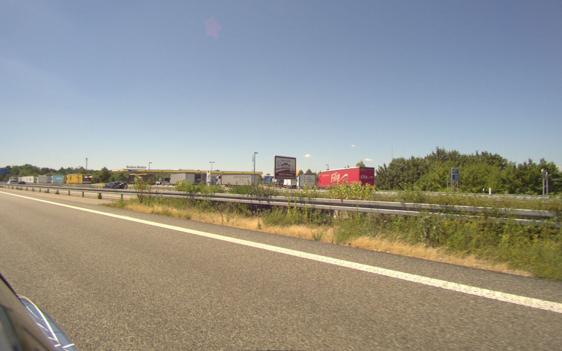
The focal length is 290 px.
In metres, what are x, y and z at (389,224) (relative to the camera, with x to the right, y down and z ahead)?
(2.64, 1.14, 6.86)

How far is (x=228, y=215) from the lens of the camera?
37.2ft

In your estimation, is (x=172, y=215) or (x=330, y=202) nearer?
(x=330, y=202)

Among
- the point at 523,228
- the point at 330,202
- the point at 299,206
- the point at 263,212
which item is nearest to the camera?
the point at 523,228

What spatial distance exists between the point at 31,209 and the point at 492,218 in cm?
1882

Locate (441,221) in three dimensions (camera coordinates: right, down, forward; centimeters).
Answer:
(372, 103, 661)

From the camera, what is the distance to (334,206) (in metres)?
8.39

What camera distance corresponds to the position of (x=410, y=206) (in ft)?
22.9

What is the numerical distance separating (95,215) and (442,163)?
1950 inches

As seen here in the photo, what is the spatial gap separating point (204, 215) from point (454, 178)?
3918cm

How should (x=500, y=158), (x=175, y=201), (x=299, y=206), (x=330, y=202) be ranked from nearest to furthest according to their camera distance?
(x=330, y=202)
(x=299, y=206)
(x=175, y=201)
(x=500, y=158)

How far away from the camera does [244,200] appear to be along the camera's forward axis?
10919 mm

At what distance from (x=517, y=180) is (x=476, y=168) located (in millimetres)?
4914

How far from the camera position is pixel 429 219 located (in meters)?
5.93

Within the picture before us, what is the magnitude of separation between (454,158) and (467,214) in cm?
4756

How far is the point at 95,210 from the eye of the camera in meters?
13.8

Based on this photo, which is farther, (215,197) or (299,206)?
(215,197)

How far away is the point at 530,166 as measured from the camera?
1385 inches

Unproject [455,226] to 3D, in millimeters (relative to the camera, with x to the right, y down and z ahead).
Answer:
(3698, 1040, 6048)

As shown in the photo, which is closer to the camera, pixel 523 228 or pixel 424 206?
pixel 523 228

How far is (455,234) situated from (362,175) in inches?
1484

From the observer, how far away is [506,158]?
1764 inches

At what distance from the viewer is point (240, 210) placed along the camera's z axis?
11185 mm
